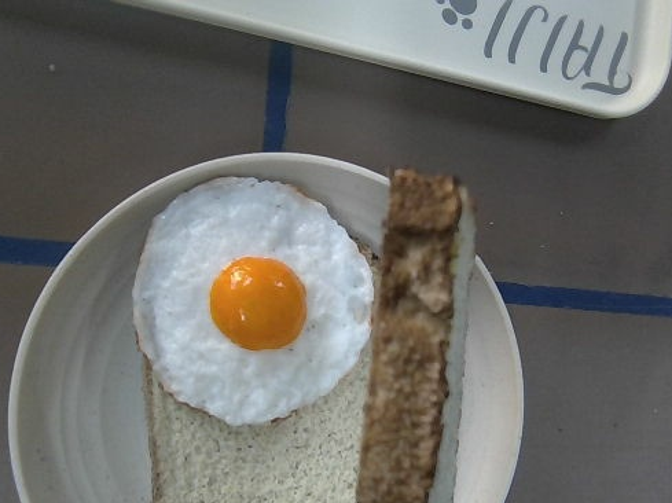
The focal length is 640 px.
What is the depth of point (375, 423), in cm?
13.6
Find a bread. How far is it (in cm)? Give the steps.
Location: (426, 260)
Endpoints: (365, 409), (460, 418)
Size in pixels = sqrt((460 - 365)^2 + (418 - 409)^2) = 95 px
Real size ≈ 2.0 cm
Distance from the camera = focal length * real size / size in pixels = 640 * 2.0 / 95 = 13.5 cm
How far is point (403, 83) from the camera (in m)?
0.280
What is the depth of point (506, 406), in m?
0.274
